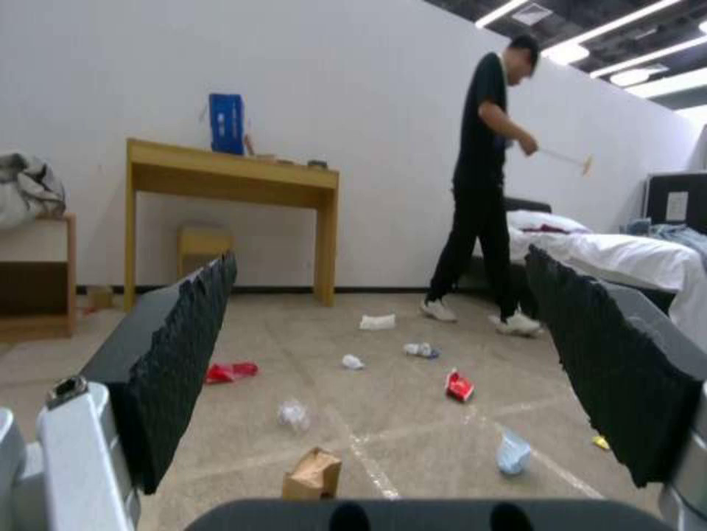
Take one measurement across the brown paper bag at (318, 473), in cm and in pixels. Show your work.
Actual size ≈ 12.5 cm
Endpoints: (286, 473), (339, 473)
Apparent size = 339 - 286 = 53 px
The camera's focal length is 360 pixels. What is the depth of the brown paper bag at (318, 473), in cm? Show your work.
Distance from the camera = focal length * actual size / apparent size = 360 * 12.5 / 53 = 84.9 cm
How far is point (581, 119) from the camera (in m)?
4.45
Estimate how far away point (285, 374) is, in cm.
155.0
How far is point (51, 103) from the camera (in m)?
2.29
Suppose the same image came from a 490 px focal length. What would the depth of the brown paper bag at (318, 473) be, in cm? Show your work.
Distance from the camera = focal length * actual size / apparent size = 490 * 12.5 / 53 = 115.6 cm
